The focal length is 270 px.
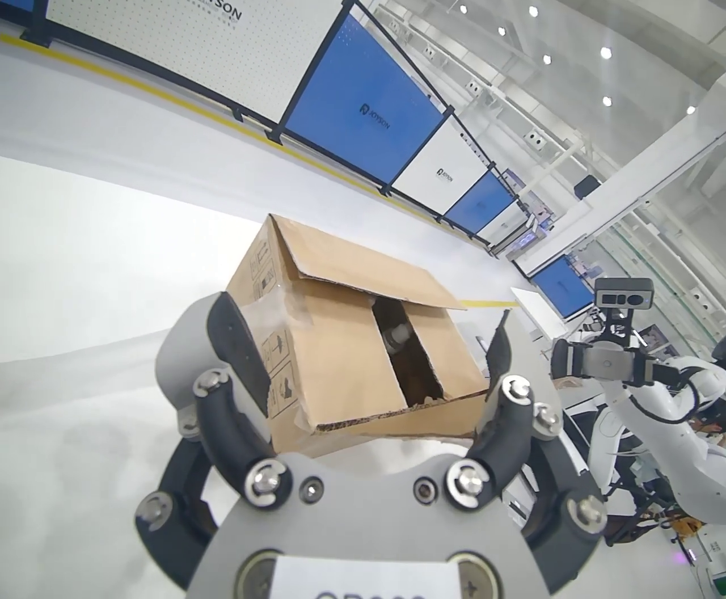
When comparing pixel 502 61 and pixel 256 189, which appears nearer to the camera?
pixel 256 189

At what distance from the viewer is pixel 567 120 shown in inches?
251.95

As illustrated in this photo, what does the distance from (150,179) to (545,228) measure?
693.2cm

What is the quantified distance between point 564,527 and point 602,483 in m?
2.191

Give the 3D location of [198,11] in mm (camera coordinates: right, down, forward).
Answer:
(-1003, -1671, 1409)

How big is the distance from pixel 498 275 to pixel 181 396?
16.761 feet

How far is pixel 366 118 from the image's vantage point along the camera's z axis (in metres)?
2.381

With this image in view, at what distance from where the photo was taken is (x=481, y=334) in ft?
8.647

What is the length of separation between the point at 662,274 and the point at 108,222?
9095 millimetres

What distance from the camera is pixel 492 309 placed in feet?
10.942

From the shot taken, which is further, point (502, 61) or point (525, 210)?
point (502, 61)

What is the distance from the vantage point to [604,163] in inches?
237.52

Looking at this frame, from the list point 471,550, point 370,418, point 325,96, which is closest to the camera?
point 471,550

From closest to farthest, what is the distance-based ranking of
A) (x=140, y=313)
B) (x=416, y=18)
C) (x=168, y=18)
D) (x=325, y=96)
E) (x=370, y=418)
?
(x=370, y=418) < (x=140, y=313) < (x=168, y=18) < (x=325, y=96) < (x=416, y=18)

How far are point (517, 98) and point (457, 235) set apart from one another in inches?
192.84

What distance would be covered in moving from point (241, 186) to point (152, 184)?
49.7 cm

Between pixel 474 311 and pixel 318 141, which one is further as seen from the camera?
pixel 474 311

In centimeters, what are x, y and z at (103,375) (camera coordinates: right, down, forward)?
(-26.4, 7.5, 25.2)

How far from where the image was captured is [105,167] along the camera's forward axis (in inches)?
40.96

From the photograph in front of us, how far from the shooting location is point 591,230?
17.876 feet

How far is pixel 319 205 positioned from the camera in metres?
2.060

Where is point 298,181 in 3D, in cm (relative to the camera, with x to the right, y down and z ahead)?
(-55.5, -91.3, 206.6)

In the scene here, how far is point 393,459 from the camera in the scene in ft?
1.353
